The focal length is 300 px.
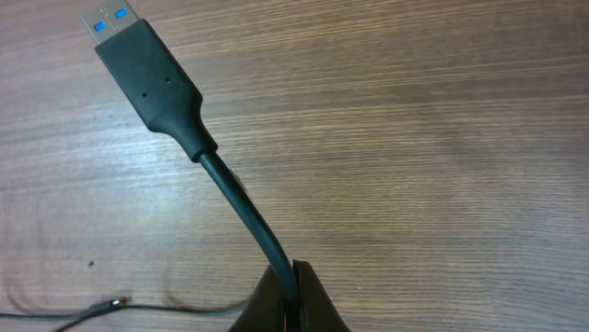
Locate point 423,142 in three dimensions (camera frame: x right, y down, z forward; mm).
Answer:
(91, -17, 214)

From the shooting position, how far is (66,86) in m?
0.272

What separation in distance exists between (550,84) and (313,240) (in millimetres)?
193

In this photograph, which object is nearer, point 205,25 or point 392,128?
point 392,128

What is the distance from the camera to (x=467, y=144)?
0.686 ft

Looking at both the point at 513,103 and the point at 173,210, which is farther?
the point at 173,210

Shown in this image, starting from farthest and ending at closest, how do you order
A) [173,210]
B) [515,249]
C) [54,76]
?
[54,76]
[173,210]
[515,249]

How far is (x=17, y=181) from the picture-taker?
27.6cm

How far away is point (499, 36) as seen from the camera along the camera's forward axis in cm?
20.9

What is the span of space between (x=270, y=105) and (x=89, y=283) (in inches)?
8.57

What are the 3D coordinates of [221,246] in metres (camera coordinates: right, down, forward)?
(-0.057, 0.063, 0.237)

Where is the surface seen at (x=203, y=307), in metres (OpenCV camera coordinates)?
(-0.072, 0.111, 0.237)

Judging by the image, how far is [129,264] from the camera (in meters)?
0.250

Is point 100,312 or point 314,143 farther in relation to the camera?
point 100,312

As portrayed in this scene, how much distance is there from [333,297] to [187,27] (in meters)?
0.245

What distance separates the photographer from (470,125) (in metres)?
0.209

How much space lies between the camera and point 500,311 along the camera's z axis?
20.0cm

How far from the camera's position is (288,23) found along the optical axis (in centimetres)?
23.7

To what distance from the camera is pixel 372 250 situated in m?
0.217

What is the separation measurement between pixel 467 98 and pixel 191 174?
21.4cm

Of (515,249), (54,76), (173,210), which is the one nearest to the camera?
(515,249)

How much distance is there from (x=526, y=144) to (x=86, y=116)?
1.145 feet

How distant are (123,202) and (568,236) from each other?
0.328 metres
